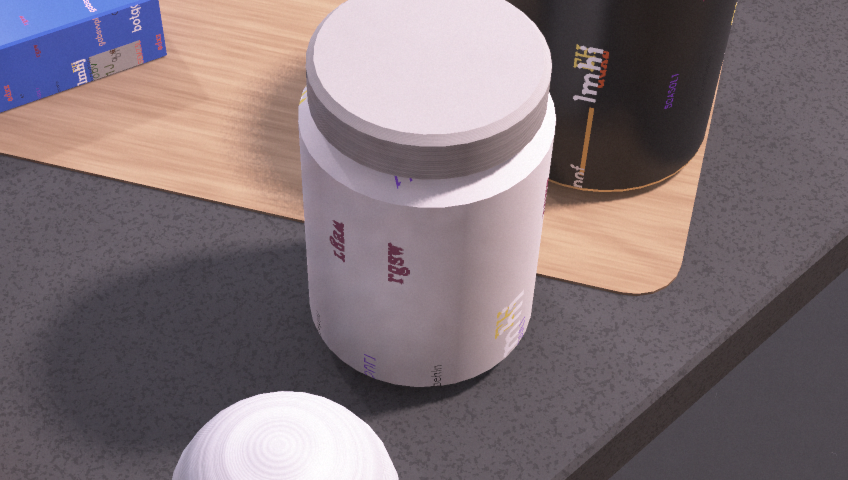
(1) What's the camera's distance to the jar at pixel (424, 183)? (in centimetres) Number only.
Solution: 33.4
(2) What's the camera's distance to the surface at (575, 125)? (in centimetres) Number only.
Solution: 42.5
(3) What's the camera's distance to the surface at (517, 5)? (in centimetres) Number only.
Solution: 40.9
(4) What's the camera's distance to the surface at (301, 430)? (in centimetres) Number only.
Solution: 32.3
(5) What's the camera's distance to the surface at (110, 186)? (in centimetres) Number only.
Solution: 44.8
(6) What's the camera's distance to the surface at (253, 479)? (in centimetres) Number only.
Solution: 31.5
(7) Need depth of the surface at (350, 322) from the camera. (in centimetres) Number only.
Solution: 37.9
